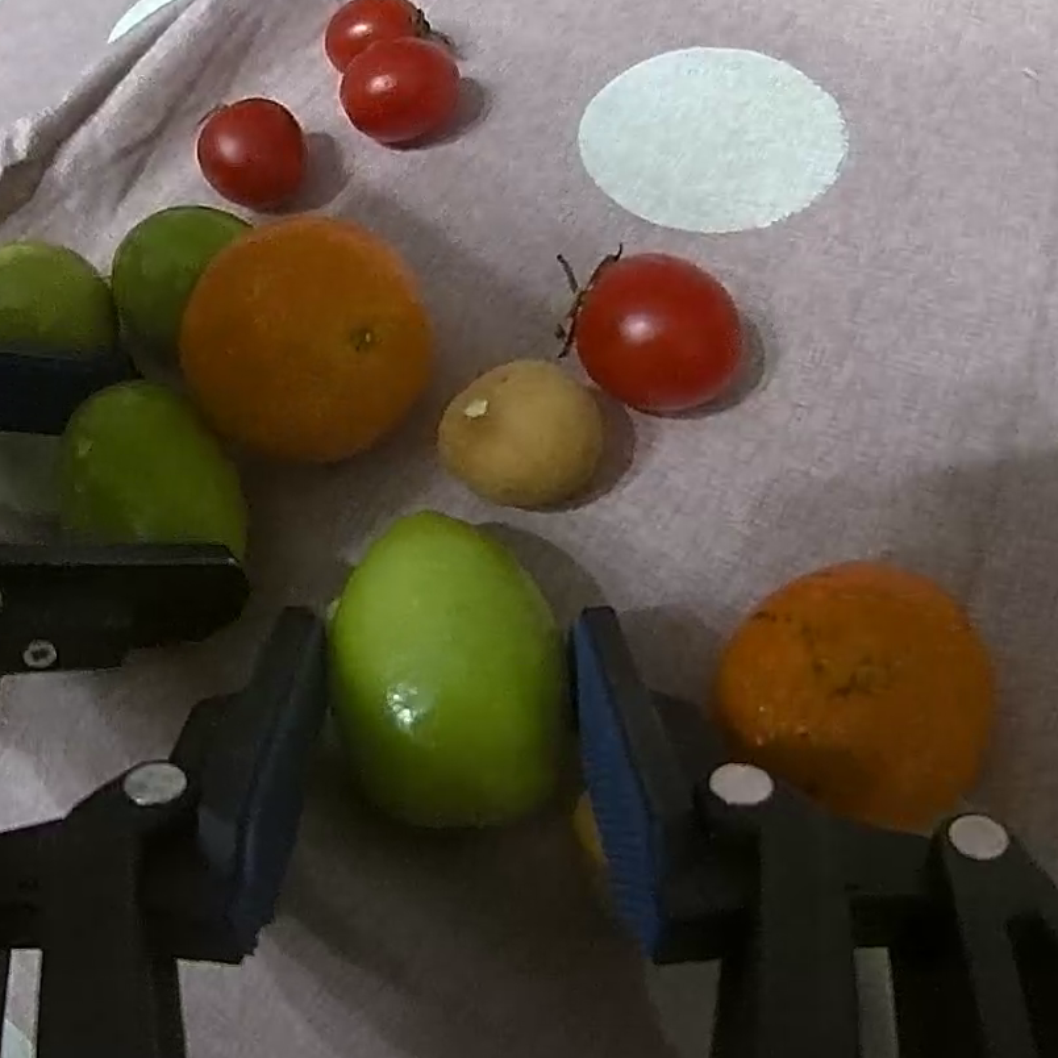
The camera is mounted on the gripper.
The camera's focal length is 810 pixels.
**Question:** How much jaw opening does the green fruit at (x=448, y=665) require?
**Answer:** 3.3 centimeters

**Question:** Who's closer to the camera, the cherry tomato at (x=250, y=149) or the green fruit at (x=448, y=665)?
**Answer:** the green fruit

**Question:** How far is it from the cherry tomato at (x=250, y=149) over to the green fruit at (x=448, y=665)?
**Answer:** 13.8 centimeters

